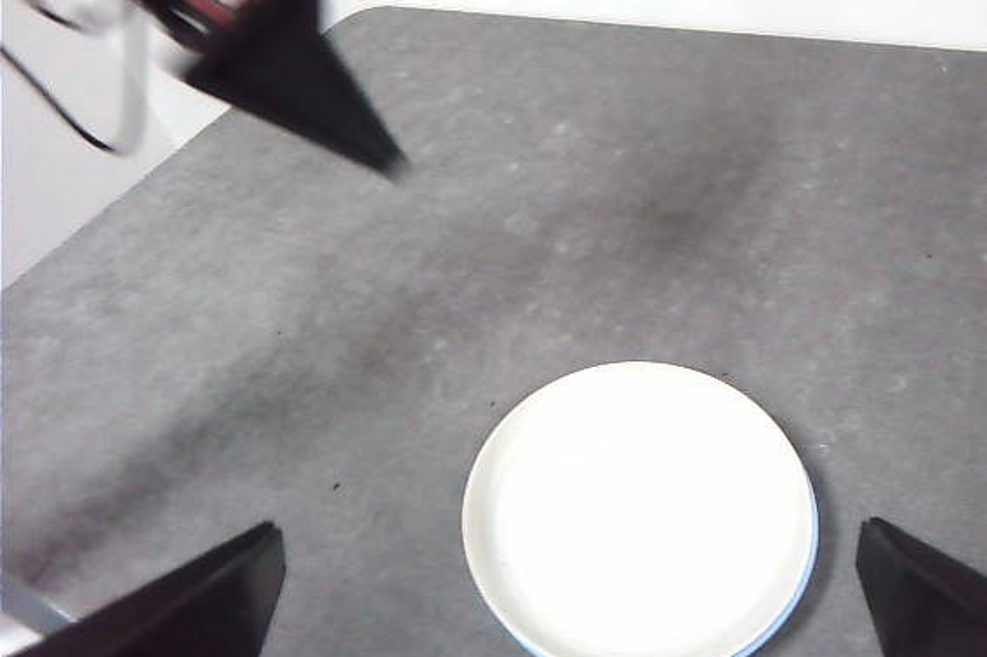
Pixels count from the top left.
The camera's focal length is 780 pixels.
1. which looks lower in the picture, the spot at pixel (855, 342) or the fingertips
The fingertips
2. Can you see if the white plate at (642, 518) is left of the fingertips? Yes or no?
No
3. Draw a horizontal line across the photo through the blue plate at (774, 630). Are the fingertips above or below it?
Above
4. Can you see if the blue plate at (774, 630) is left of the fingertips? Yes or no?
No
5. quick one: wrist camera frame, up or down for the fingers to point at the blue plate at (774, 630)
Down
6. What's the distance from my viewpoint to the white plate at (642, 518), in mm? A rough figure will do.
478 mm
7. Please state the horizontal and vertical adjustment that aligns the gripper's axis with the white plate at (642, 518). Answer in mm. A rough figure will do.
Right by 44 mm and down by 193 mm
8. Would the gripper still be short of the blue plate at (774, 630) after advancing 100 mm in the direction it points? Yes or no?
Yes
